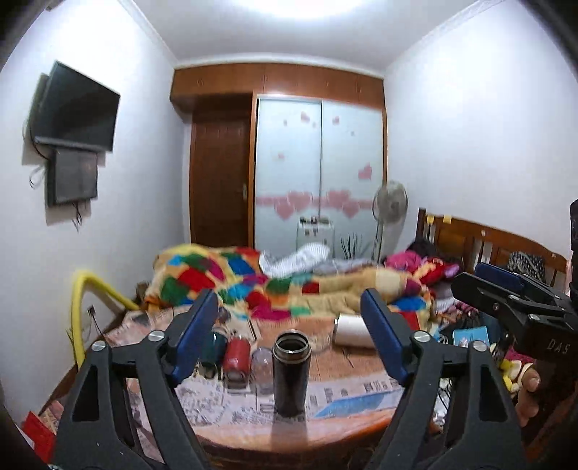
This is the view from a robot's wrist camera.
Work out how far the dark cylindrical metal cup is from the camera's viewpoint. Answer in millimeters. 300 mm
